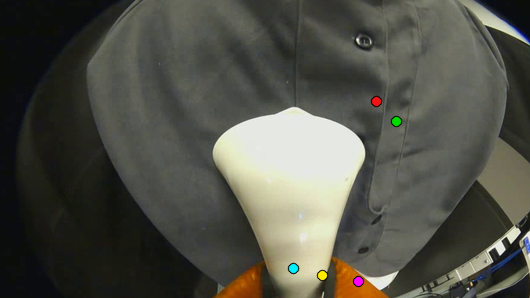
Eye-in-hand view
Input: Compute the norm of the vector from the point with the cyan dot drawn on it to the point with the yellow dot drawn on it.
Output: about 0.023 m
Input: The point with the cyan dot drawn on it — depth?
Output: about 0.096 m
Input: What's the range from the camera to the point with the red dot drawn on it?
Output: about 0.125 m
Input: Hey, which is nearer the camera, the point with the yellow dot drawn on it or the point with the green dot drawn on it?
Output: the point with the yellow dot drawn on it
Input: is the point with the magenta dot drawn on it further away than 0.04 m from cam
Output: yes
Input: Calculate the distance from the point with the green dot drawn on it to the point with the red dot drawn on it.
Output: about 0.030 m
